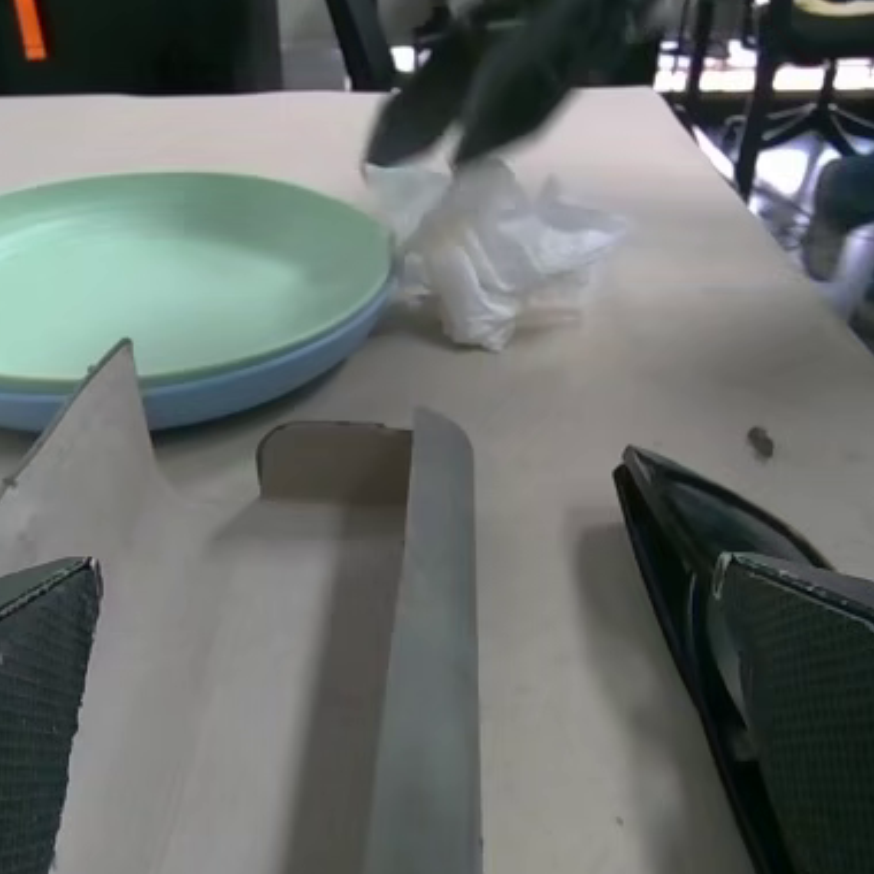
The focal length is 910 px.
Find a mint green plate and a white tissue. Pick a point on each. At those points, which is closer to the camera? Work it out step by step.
Mint green plate: pixel (221, 272), depth ≈ 35.6 cm
White tissue: pixel (497, 251), depth ≈ 30.8 cm
Depths: 30.8 < 35.6
Closer to the camera: white tissue
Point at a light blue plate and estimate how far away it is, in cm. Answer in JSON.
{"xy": [205, 399], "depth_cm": 25.1}
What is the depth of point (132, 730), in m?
0.177
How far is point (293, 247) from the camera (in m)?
0.358
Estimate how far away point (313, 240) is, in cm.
35.2
